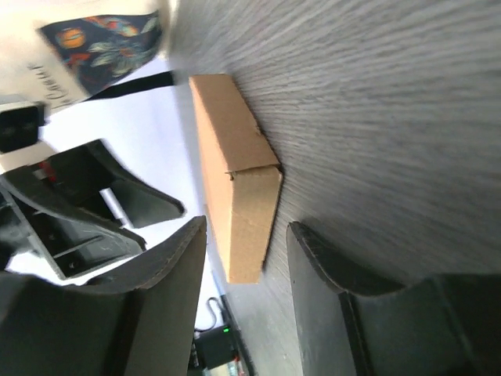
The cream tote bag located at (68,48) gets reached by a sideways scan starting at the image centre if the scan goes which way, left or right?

left

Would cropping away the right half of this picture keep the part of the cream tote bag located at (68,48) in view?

yes

